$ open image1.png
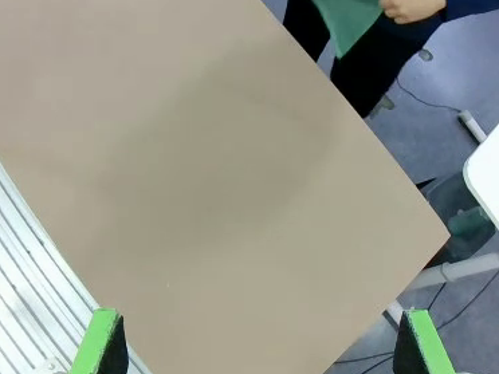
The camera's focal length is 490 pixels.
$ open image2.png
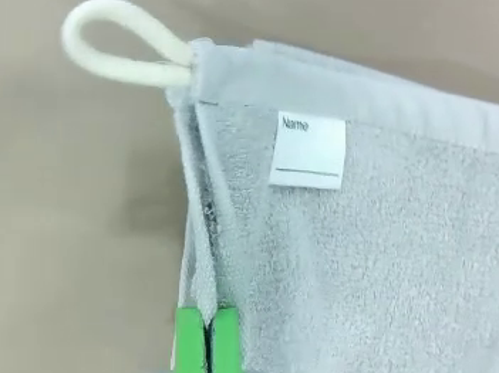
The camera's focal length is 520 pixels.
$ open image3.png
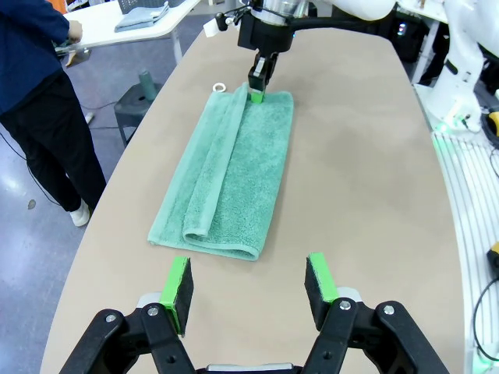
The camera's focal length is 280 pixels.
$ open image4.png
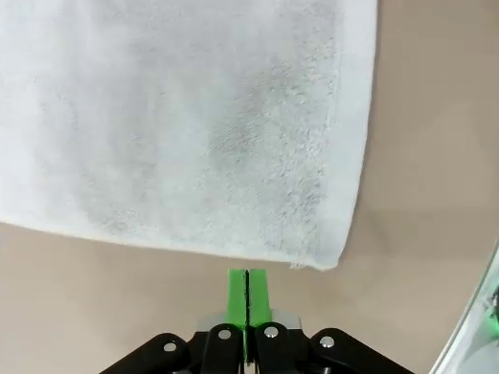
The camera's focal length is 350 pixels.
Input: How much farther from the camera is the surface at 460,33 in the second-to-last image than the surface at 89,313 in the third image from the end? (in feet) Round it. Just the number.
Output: 1
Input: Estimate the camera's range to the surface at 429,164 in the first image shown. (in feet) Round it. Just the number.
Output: 7
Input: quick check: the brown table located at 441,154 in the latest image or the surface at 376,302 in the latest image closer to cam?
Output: brown table located at 441,154 in the latest image
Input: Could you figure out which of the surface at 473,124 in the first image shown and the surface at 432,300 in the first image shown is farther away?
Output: surface at 473,124 in the first image shown
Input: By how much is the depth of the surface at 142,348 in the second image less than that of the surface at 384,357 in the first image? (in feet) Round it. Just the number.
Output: 5
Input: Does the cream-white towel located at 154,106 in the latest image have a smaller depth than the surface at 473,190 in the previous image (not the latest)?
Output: yes
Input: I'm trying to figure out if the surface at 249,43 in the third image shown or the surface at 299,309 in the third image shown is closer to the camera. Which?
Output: surface at 299,309 in the third image shown
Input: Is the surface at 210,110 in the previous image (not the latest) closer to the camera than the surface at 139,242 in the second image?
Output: no
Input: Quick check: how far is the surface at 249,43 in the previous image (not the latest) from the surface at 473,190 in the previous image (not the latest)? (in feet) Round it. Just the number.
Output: 2
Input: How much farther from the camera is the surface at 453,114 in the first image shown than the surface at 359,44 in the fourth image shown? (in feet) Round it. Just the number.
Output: 7
